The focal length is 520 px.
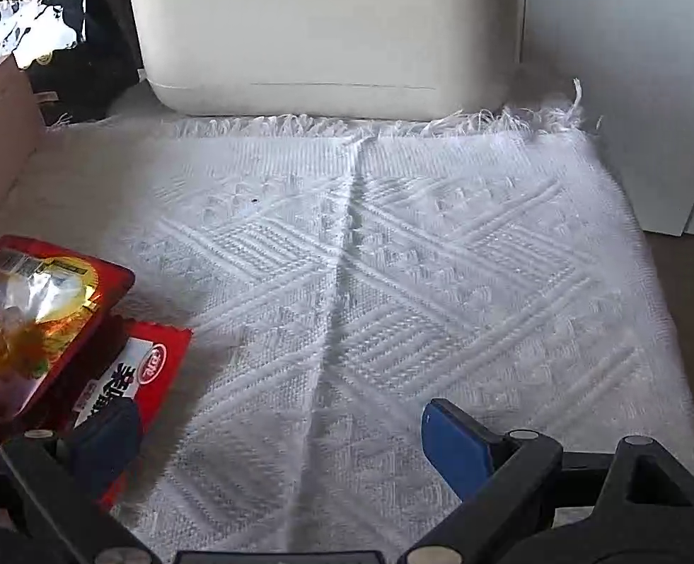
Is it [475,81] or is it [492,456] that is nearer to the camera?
[492,456]

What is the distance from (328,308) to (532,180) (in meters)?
0.13

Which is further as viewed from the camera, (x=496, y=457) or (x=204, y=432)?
(x=204, y=432)

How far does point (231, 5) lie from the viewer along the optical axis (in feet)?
0.84

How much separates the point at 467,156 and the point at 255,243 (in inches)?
4.77

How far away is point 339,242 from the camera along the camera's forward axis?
222mm

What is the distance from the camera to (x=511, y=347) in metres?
0.18

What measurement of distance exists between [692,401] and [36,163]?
0.37m

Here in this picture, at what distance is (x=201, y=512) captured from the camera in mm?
139

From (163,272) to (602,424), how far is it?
179 millimetres

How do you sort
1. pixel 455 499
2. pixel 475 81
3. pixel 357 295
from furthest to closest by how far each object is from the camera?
pixel 475 81, pixel 357 295, pixel 455 499

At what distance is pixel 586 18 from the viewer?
2.441ft

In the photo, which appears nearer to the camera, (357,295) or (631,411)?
(631,411)

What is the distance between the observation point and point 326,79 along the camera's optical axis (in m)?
0.28

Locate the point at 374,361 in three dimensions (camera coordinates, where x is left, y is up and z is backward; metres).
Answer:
(-0.010, -0.027, -0.178)

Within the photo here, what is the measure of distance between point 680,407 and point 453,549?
0.474ft

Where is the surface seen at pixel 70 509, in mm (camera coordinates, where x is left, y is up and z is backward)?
(38, -32, -62)

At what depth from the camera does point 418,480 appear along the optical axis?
0.481ft

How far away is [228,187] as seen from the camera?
0.26 m

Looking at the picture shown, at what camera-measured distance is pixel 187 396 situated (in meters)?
0.17

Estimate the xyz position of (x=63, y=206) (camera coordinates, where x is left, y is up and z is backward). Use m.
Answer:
(0.152, 0.041, -0.255)

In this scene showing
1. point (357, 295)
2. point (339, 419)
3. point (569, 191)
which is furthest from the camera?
point (569, 191)

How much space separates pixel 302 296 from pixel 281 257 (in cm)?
2.5
